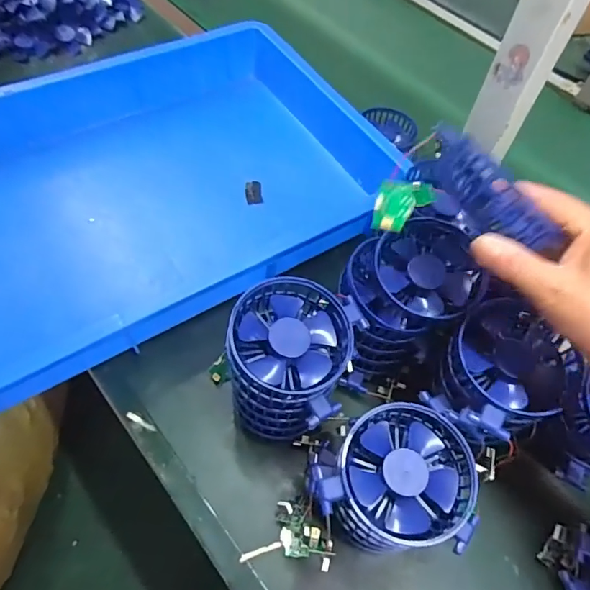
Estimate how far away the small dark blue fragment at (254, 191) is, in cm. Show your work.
Opposite edges: (254, 180), (254, 205)
Physical span ≈ 3.2 cm
Span in the image = 205 - 180 = 25 px
Focal length ≈ 460 px
Distance from the camera = focal length × physical span / span in the image = 460 × 3.2 / 25 = 58.9 cm
